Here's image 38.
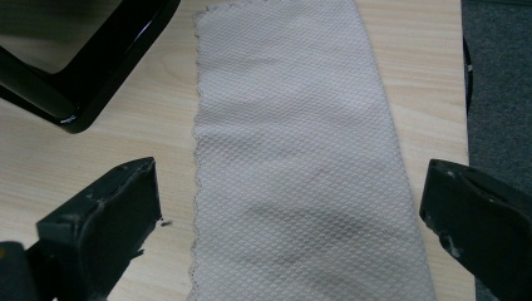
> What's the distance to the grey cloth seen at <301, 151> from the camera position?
0.170 metres.
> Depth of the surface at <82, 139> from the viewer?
0.188 metres.
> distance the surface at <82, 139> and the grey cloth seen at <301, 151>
0.151 metres.
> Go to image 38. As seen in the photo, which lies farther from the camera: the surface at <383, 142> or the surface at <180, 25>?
The surface at <180, 25>.
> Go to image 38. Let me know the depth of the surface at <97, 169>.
0.178 metres.
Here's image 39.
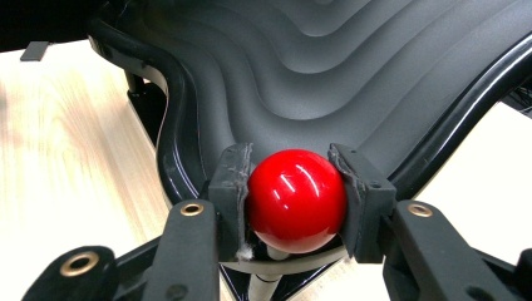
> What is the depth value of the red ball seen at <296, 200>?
0.080 metres.
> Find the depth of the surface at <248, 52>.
0.197 metres.
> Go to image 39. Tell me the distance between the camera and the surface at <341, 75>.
0.167 metres.
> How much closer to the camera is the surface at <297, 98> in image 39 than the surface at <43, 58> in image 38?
0.050 metres.
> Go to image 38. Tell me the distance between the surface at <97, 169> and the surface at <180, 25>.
0.129 metres.
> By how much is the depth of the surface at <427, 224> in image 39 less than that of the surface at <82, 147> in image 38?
0.121 metres.
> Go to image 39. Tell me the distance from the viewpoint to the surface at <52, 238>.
0.201 metres.
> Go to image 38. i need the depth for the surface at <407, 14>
0.203 metres.
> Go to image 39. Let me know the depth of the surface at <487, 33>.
0.143 metres.
